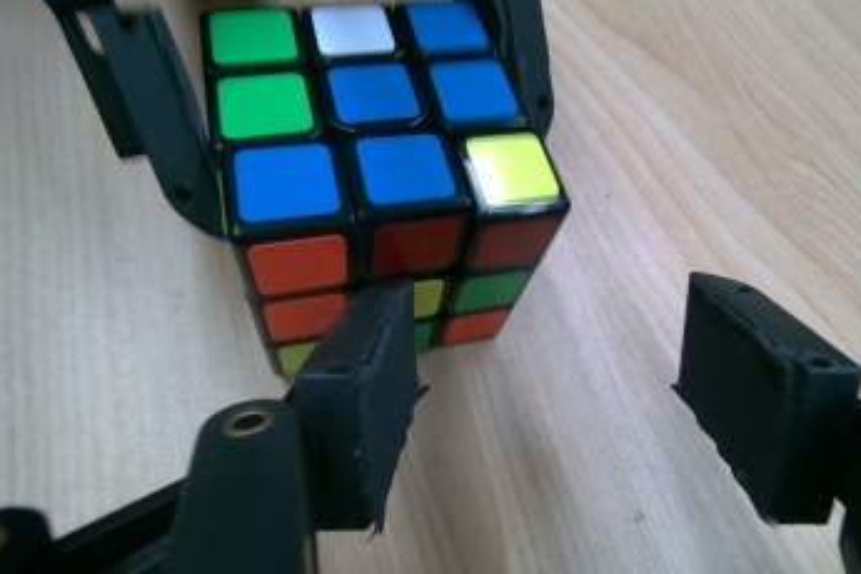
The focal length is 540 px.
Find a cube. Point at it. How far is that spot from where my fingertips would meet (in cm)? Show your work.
Where the fingertips would meet: pixel (546, 305), depth ≈ 11.2 cm
Cube: pixel (375, 163), depth ≈ 7.8 cm
Ahead = object depth - fingertip depth = 7.8 - 11.2 = -3.4 cm
Right of the fingertips ≈ -2.7 cm
Down from the fingertips ≈ -2.3 cm
Straight-line distance = sqrt(ahead^2 + right^2 + down^2) = sqrt((-3.4)^2 + (-2.7)^2 + (-2.3)^2) = 4.9 cm
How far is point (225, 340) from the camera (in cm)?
12.8
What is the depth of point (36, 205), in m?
0.14
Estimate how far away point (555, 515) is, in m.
0.12
